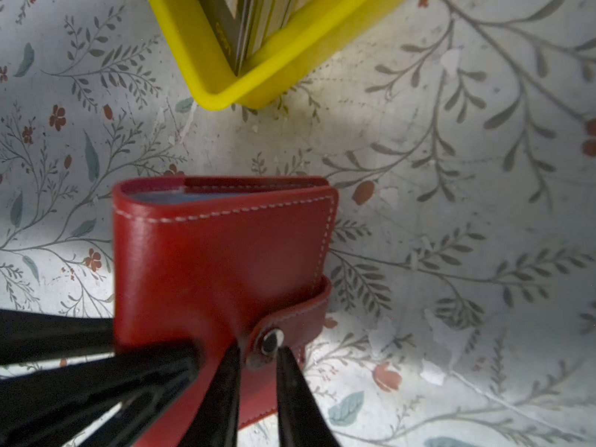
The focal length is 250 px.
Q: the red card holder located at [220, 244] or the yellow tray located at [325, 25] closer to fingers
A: The red card holder.
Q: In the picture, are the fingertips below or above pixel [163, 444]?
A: Above.
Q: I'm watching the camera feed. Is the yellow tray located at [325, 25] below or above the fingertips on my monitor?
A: Above.
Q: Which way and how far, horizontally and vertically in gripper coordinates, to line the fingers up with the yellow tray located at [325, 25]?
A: Right 1.8 cm; up 10.3 cm.
